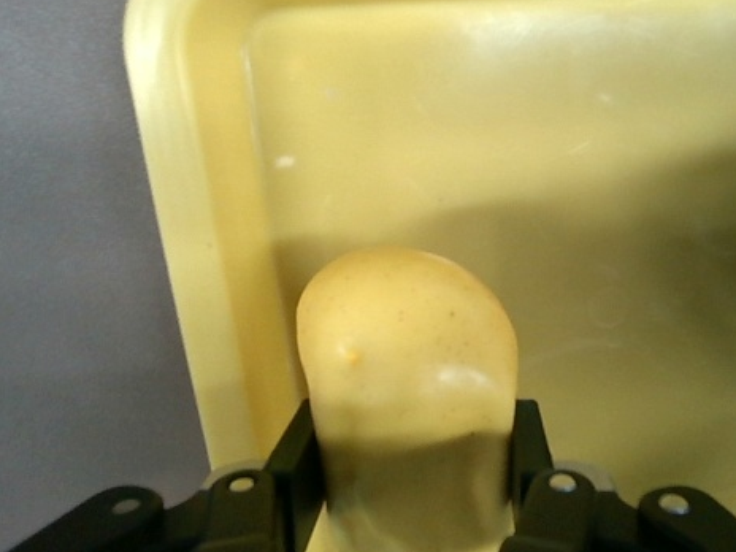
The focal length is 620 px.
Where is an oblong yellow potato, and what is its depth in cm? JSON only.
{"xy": [406, 338], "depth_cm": 13.4}
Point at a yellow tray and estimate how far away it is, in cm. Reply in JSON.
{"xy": [660, 105], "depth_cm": 20.4}
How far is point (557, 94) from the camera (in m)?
0.20
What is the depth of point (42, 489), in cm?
20.3
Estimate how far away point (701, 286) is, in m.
0.22
